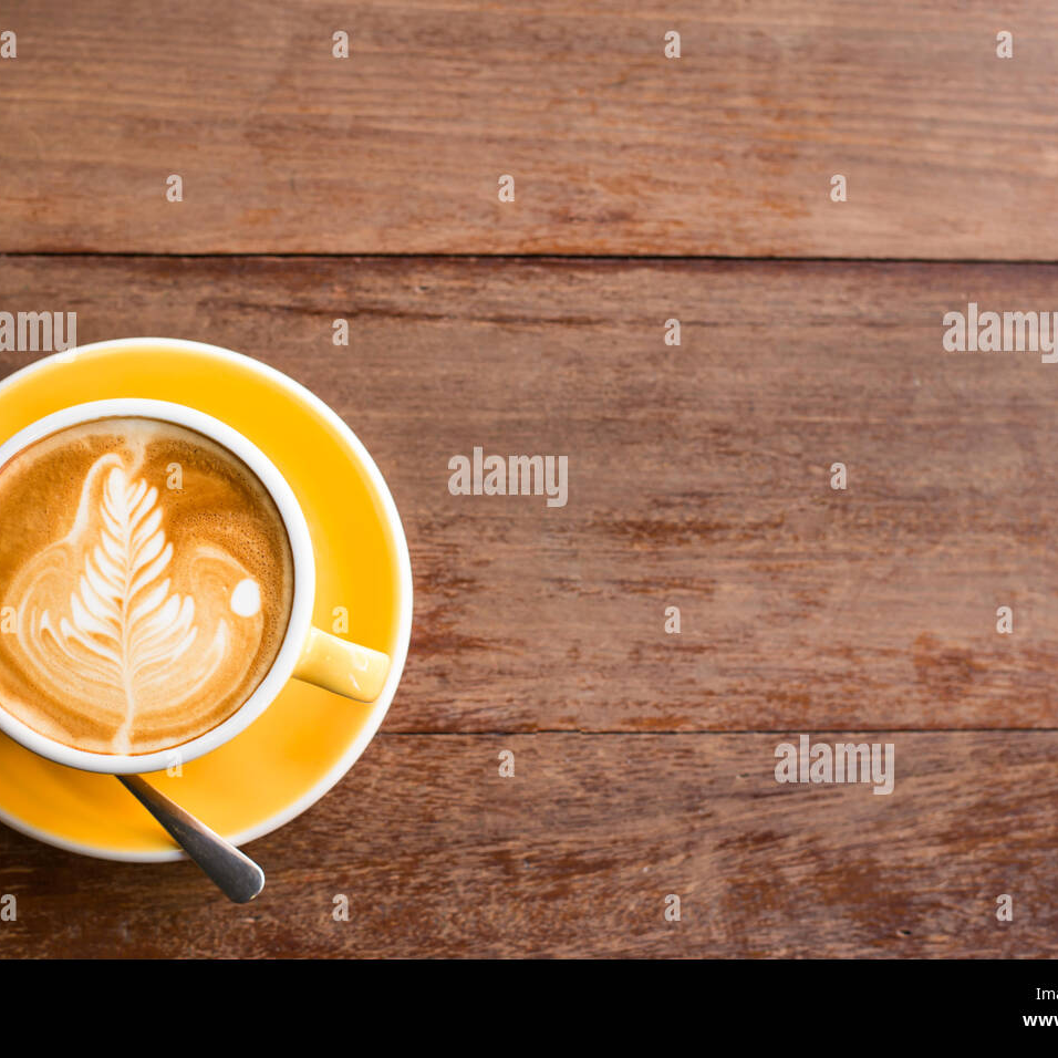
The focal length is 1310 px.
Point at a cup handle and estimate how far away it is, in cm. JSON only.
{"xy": [341, 666], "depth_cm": 35.1}
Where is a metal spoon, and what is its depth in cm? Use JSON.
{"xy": [176, 825], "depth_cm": 37.0}
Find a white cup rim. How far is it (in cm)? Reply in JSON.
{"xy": [293, 619], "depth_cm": 34.7}
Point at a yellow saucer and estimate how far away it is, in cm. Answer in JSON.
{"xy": [286, 727], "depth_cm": 38.7}
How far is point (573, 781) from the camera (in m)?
0.425
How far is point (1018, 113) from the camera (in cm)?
44.3
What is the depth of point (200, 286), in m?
0.424
